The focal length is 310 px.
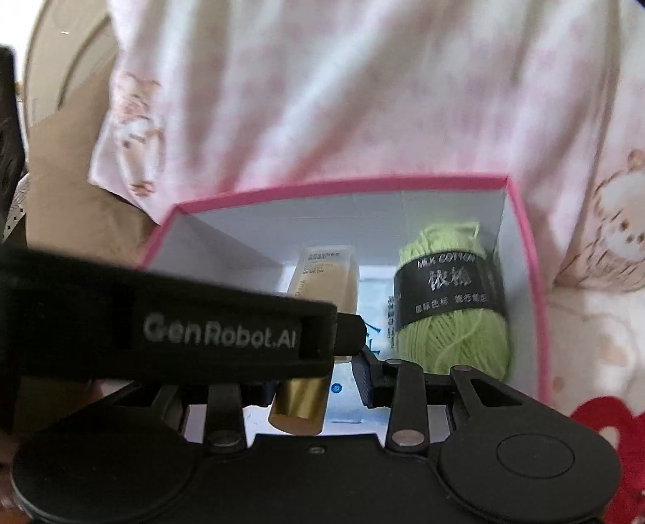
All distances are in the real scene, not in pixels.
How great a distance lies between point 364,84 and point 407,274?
139mm

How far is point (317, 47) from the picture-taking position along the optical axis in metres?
0.192

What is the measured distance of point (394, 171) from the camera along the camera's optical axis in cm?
23.7

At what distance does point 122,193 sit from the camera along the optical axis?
12.72 inches

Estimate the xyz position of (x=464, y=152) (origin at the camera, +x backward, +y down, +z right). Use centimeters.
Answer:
(-20.6, -8.3, 10.6)

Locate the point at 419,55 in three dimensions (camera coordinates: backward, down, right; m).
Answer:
(-0.173, -0.143, 0.067)

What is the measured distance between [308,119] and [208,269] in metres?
0.183

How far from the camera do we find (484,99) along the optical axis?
17.6cm

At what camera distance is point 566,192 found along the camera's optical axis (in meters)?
0.174

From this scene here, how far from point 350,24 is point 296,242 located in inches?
7.55

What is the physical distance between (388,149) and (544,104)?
12.8 cm

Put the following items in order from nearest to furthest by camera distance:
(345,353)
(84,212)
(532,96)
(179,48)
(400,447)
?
(400,447) < (345,353) < (532,96) < (179,48) < (84,212)

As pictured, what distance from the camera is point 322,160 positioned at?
0.806ft

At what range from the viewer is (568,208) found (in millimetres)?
177

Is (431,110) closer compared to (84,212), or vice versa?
(431,110)

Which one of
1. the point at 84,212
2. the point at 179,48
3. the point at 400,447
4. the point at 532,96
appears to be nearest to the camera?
the point at 400,447

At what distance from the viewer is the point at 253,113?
236 millimetres

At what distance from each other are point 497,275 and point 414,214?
0.077m

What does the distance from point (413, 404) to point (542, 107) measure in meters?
0.209

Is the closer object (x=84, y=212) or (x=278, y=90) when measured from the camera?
(x=278, y=90)

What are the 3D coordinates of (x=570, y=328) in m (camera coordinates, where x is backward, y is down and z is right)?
(-0.198, 0.052, 0.212)

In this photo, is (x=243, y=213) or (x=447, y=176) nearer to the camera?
(x=447, y=176)

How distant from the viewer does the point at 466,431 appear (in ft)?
0.175
